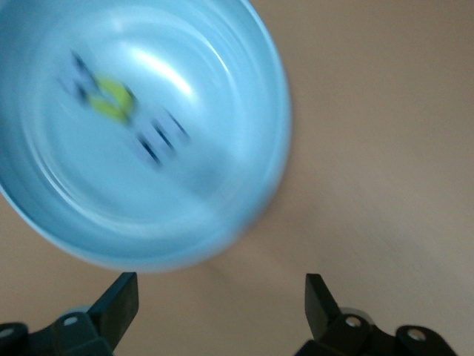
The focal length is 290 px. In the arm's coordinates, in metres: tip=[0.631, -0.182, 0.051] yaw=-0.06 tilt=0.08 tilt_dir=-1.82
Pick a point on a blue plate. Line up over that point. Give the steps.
Blue plate: pixel (223, 97)
Spot straight below the gripper: (227, 250)
Error right in the image ≈ 0.001 m
Error up in the image ≈ 0.111 m
Image right, in the arm's axes = (cos(yaw), sin(yaw)) = (cos(-0.06), sin(-0.06)) = (0.998, -0.060)
Image up, in the arm's axes = (-sin(yaw), cos(yaw)) = (0.060, 0.998)
Move = error right * image right + error up * image up = 0.001 * (0.998, -0.060) + 0.111 * (0.060, 0.998) = (0.008, 0.111) m
Goal = tip + move = (0.631, -0.182) + (0.008, 0.111) = (0.639, -0.071) m
Distance to move = sqrt(0.008^2 + 0.111^2) = 0.111 m
Lined up to begin with (within 0.02 m)? 0.111 >= 0.02, so no
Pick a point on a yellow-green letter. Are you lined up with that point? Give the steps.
Yellow-green letter: pixel (122, 99)
Spot straight below the gripper: (227, 250)
Error right in the image ≈ -0.067 m
Error up in the image ≈ 0.112 m
Image right, in the arm's axes = (cos(yaw), sin(yaw)) = (cos(-0.06), sin(-0.06)) = (0.998, -0.060)
Image up, in the arm's axes = (-sin(yaw), cos(yaw)) = (0.060, 0.998)
Move = error right * image right + error up * image up = -0.067 * (0.998, -0.060) + 0.112 * (0.060, 0.998) = (-0.060, 0.116) m
Goal = tip + move = (0.631, -0.182) + (-0.060, 0.116) = (0.571, -0.066) m
Distance to move = sqrt((-0.060)^2 + 0.116^2) = 0.131 m
Lined up (within 0.02 m)? 0.131 >= 0.02, so no
